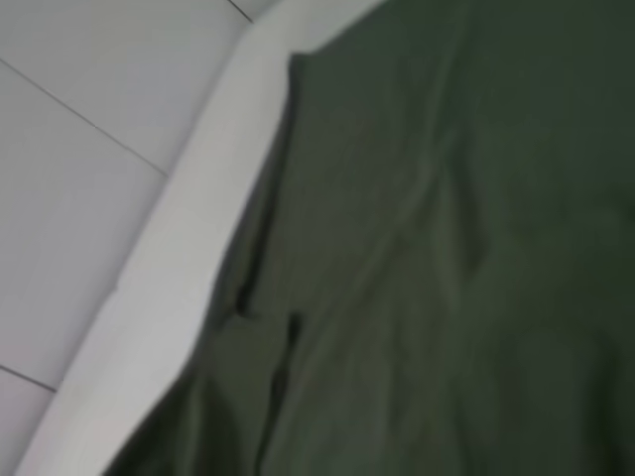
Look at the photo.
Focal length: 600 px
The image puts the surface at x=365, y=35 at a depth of 70.3 cm.
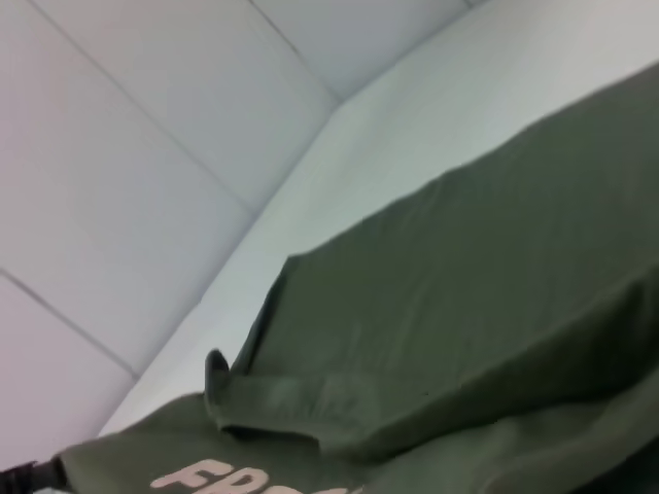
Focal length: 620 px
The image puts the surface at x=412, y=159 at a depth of 75.3 cm.
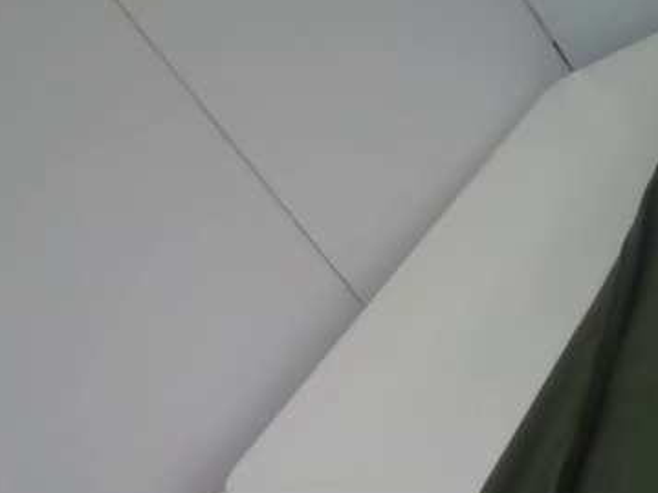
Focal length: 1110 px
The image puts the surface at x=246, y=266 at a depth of 97.2 cm.
